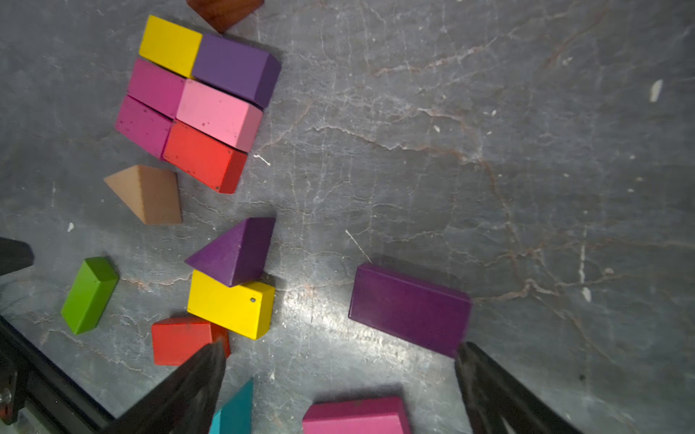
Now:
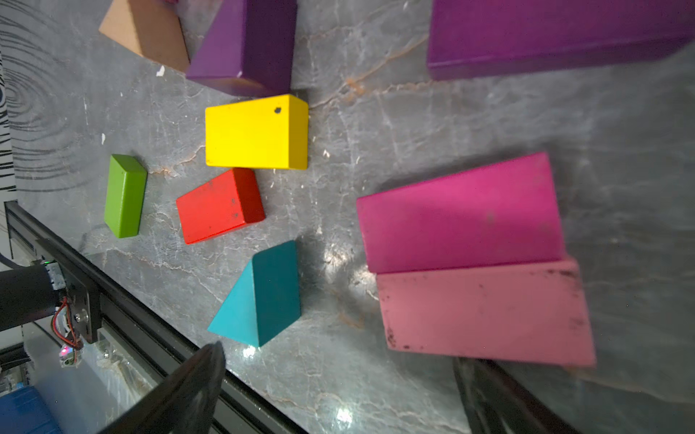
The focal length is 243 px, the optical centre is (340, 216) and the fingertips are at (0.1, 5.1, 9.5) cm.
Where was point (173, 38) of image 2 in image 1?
[170, 196]
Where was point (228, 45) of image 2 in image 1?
[225, 268]
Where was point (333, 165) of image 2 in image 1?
[288, 334]
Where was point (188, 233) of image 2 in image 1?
[160, 357]
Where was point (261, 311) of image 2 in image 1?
out of view
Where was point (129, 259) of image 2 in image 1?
[79, 347]
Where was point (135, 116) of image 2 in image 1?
[115, 225]
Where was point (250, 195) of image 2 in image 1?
[220, 336]
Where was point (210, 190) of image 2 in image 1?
[187, 330]
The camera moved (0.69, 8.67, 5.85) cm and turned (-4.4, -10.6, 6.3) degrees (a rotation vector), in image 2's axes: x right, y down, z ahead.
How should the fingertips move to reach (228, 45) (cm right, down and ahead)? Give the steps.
Same point in image 1: (225, 268)
Lens distortion: small, but non-square pixels can throw off triangulation
Depth ≈ 10.1 cm
Right of the camera ≈ -4.7 cm
Down from the camera ≈ -6.6 cm
From the fingertips = (right, down, depth) - fingertips = (-4.7, -6.6, 10.1) - (0.1, 5.1, 9.5) = (-4.8, -11.7, 0.6) cm
Is that point where the fingertips would close? no
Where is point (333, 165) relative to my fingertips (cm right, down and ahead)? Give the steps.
Same point in image 1: (288, 334)
Lens distortion: small, but non-square pixels can throw off triangulation
Depth ≈ 11.6 cm
Right of the camera ≈ -0.3 cm
Down from the camera ≈ -2.2 cm
From the fingertips = (right, down, depth) - fingertips = (-0.3, -2.2, 11.6) - (0.1, 5.1, 9.5) = (-0.4, -7.3, 2.1) cm
Is that point where the fingertips would close? no
